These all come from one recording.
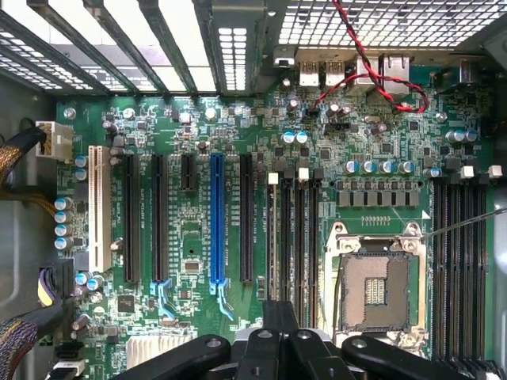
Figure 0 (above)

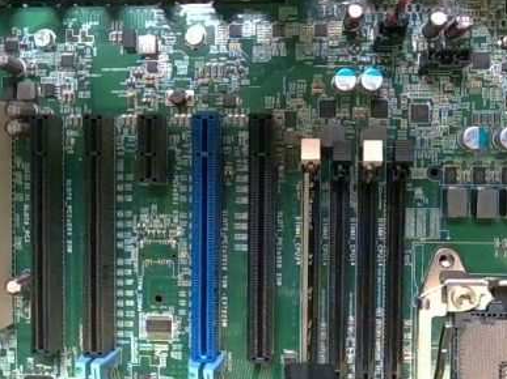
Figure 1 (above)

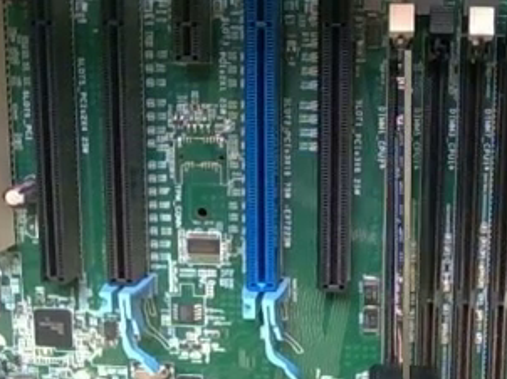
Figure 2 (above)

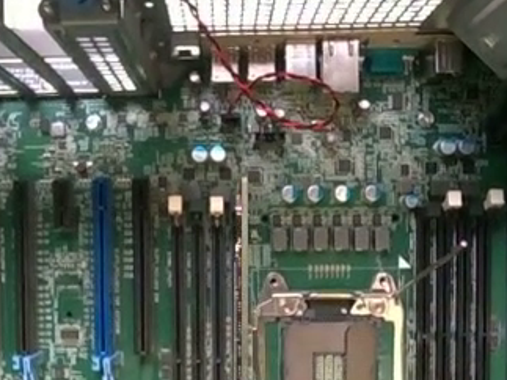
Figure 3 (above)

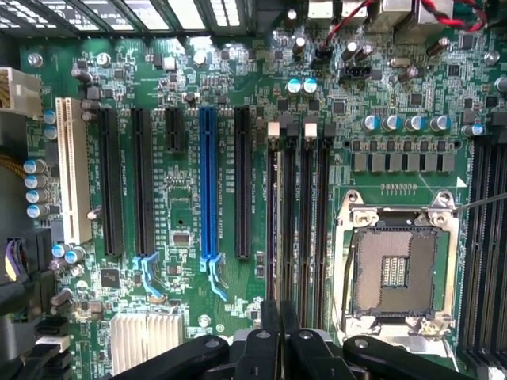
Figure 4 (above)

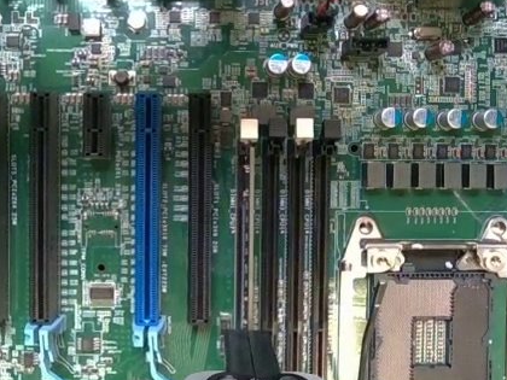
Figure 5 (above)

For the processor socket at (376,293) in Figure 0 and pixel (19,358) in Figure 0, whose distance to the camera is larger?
the processor socket at (376,293) in Figure 0
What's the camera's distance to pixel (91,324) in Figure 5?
7.5 inches
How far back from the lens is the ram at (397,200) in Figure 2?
7.5 inches
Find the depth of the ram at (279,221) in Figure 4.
7.7 inches
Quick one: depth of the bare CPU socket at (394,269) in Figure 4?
7.7 inches
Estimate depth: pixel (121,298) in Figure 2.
7.8 inches
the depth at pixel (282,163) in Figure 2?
7.7 inches
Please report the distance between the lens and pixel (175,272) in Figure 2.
8.2 inches
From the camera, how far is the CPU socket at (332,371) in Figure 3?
12.5 inches
